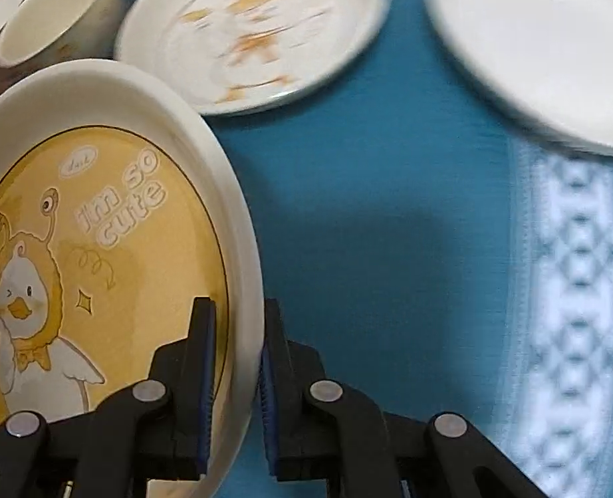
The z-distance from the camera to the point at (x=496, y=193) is 18.6 cm.
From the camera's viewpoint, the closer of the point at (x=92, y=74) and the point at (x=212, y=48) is the point at (x=92, y=74).
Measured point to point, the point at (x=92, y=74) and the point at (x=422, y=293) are 16.5 cm apart.
